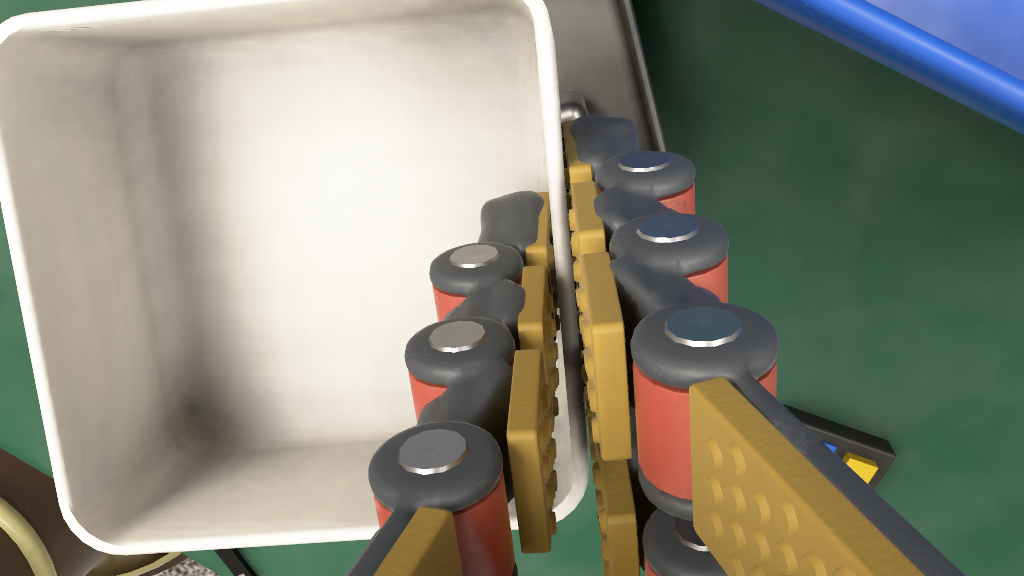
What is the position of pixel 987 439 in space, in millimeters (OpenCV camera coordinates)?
(205, 65, 421)

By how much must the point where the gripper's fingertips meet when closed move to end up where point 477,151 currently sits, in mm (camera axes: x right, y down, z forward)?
(-16, -25, 28)

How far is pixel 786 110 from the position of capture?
1.183ft

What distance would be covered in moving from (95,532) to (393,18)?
0.353 feet

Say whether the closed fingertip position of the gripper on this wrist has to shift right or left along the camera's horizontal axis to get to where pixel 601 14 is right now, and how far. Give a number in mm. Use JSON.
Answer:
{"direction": "right", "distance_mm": 22}

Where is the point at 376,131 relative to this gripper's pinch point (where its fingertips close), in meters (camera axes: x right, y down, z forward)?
(-0.036, -0.029, 0.029)

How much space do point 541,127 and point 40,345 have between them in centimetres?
9.9

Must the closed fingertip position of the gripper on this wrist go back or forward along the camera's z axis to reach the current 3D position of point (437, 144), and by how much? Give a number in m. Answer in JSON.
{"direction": "forward", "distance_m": 0.028}

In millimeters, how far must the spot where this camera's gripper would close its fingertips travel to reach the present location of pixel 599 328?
64

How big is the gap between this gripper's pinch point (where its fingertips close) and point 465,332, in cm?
4.1

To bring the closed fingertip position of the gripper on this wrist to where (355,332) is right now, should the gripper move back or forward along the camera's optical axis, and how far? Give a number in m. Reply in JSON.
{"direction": "forward", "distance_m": 0.037}

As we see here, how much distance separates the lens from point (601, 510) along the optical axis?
0.392 feet

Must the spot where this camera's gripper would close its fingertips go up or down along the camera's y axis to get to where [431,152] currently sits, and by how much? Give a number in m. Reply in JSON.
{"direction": "up", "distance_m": 0.025}

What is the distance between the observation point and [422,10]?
17.9 centimetres

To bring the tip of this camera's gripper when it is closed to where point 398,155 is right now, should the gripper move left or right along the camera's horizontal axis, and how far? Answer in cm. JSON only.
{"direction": "left", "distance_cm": 3.2}

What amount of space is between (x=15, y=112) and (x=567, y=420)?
0.113 metres

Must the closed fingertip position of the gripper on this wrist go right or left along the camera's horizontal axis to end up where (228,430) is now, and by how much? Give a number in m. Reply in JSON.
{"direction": "left", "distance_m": 0.070}

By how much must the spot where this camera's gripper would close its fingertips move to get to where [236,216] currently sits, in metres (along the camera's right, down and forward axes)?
(-0.066, -0.012, 0.034)

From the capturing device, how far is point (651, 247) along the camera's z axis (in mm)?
119

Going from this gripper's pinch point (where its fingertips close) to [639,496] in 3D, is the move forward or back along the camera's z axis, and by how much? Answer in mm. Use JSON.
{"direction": "back", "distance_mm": 42}
